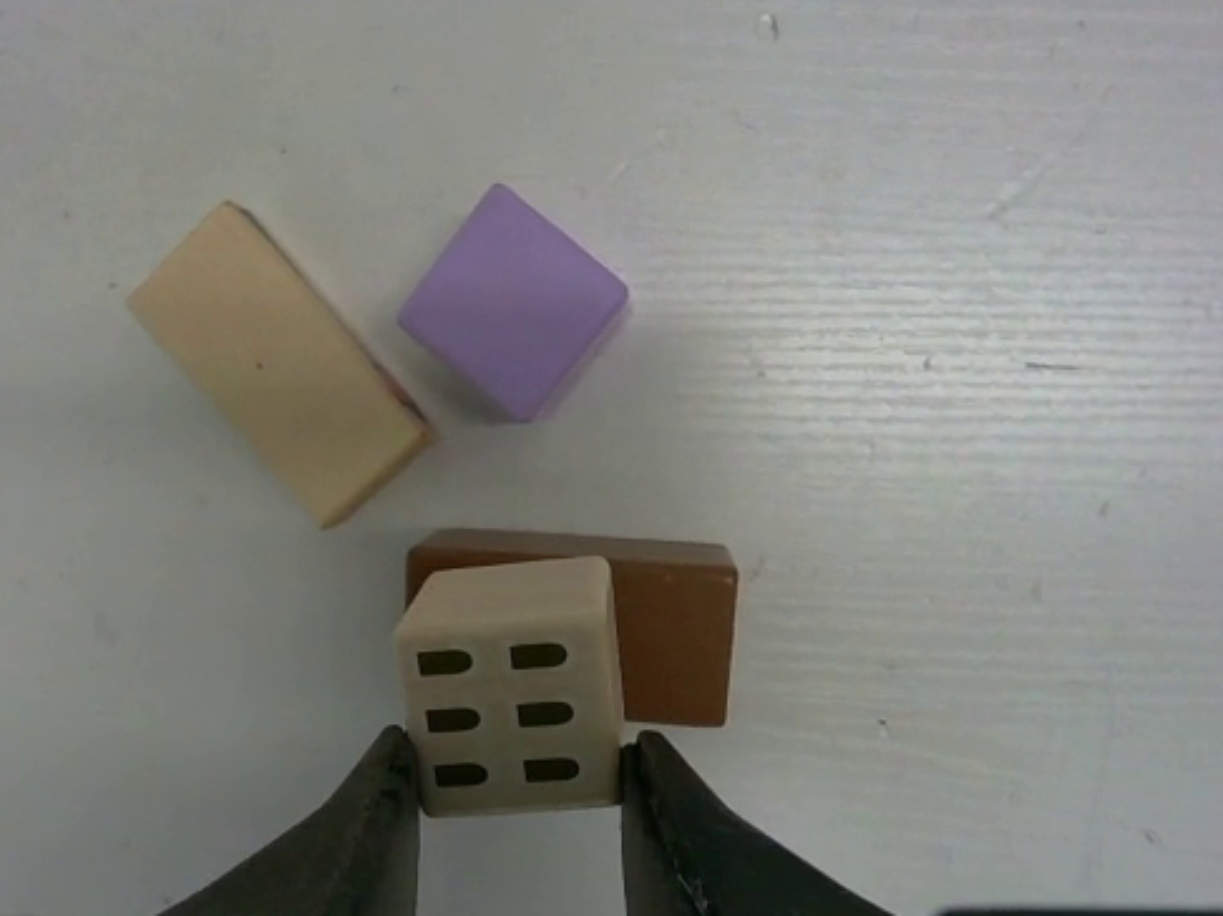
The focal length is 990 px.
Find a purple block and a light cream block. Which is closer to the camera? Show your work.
Purple block: pixel (514, 305), depth ≈ 16.8 cm
Light cream block: pixel (504, 650), depth ≈ 13.7 cm
Depths: 13.7 < 16.8
Closer: light cream block
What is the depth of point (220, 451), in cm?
21.0
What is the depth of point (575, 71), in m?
0.19
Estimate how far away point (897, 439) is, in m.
0.19
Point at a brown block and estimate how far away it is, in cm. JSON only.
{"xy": [670, 587], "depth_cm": 17.4}
